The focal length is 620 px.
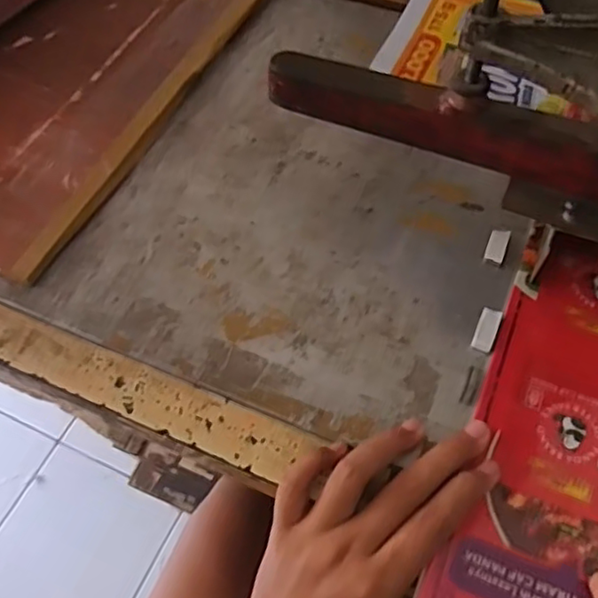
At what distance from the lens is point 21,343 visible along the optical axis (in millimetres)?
398

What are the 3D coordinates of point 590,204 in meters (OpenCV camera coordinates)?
(0.184, -0.060, 0.392)

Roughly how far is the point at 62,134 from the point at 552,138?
1.155 feet

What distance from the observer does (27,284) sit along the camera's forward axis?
412 mm

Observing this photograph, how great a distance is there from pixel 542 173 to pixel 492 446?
171 mm

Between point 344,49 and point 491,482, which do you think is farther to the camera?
point 344,49

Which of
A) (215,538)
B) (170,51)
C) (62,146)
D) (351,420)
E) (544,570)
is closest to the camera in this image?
(544,570)

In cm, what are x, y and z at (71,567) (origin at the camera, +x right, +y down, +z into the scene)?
(-43.8, 51.7, 119.8)

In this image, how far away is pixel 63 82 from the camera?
0.51 meters

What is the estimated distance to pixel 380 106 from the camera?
39.7 cm

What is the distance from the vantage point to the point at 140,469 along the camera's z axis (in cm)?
127.6

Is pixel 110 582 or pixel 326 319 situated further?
pixel 110 582

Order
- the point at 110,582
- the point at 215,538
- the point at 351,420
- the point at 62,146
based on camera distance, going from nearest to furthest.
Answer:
1. the point at 351,420
2. the point at 62,146
3. the point at 215,538
4. the point at 110,582

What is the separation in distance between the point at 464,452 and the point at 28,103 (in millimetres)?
415

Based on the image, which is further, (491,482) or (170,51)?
(170,51)

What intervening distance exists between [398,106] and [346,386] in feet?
0.58

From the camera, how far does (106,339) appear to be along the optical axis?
394 mm

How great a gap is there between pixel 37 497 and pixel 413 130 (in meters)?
1.15

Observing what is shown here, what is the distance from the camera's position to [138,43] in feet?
1.77

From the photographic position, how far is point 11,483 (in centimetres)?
125.9

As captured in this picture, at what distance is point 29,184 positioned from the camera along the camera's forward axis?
0.45 m

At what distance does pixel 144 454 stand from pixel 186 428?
0.98 metres

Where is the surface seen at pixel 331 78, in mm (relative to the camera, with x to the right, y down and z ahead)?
(21, -142, 400)
